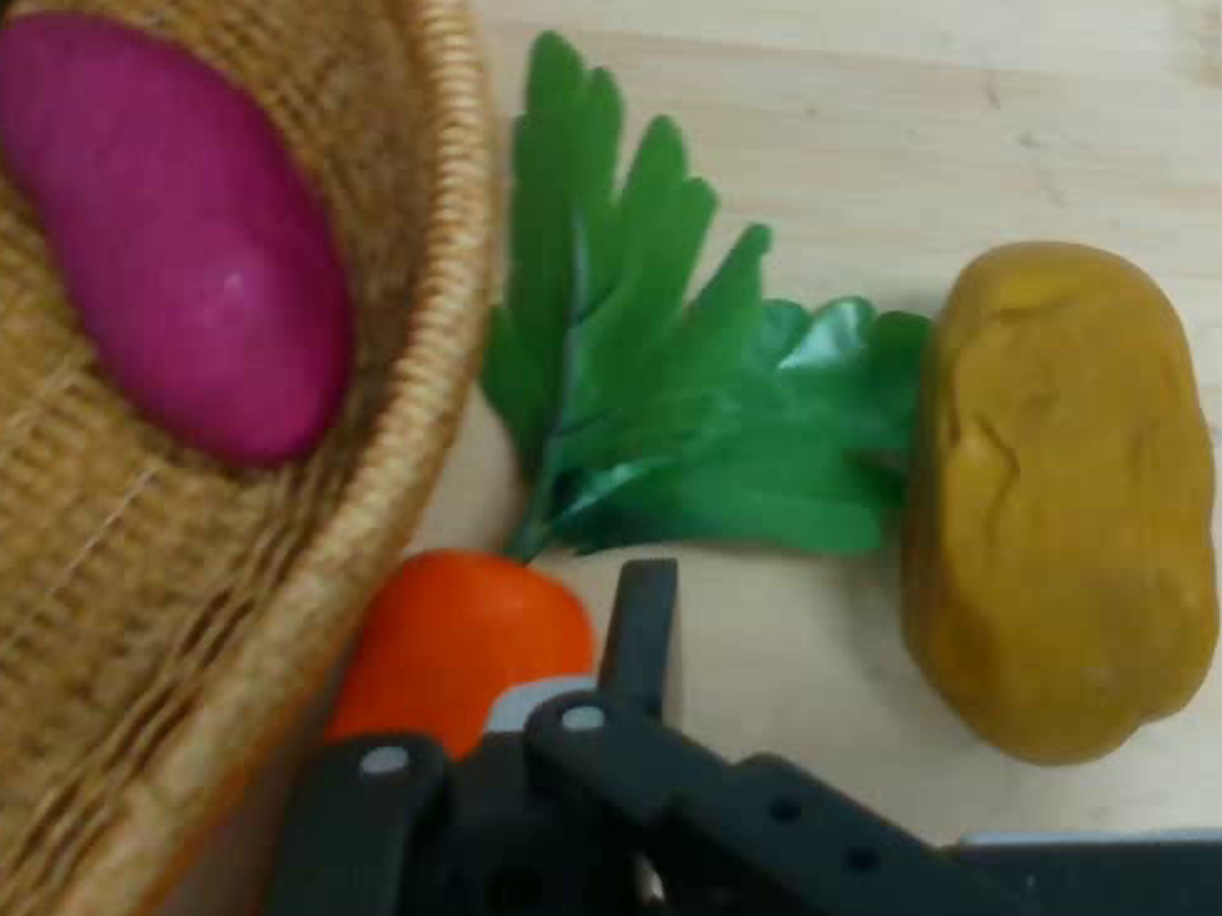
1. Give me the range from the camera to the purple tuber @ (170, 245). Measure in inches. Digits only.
9.9
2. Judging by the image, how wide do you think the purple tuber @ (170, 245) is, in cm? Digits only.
4.4
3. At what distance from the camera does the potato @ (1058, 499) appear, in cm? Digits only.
24.3
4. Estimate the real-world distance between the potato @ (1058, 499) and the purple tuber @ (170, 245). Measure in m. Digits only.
0.152
